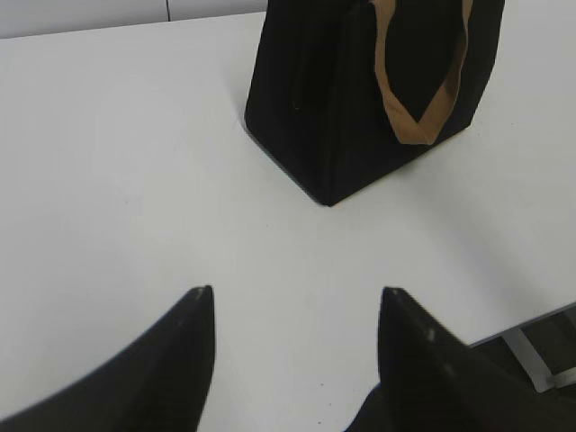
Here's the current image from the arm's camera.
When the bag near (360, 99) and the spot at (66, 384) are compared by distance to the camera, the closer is the spot at (66, 384).
